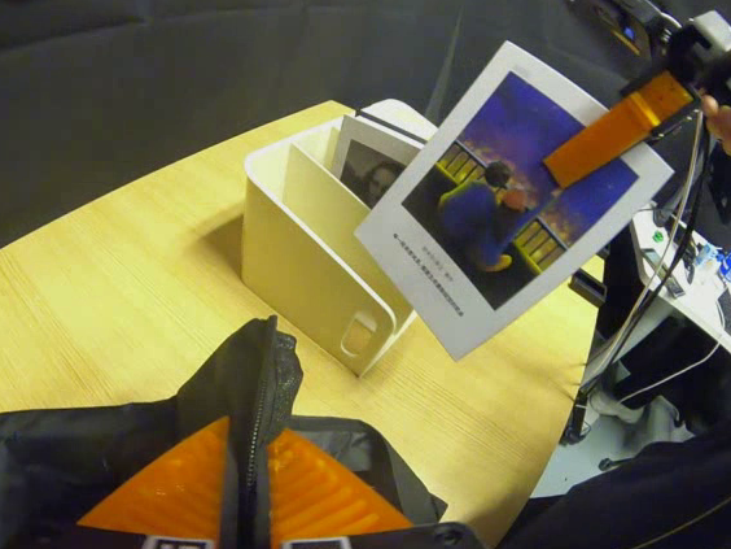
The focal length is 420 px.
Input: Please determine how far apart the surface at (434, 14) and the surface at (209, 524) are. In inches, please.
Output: 51.7 inches.
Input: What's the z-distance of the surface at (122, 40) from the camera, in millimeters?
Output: 369 millimeters.
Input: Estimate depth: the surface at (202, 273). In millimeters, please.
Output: 546 millimeters.
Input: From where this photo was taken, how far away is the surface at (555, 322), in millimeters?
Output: 702 millimeters.
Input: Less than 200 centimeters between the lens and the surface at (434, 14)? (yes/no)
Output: Yes.
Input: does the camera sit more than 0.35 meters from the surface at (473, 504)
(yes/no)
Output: Yes.
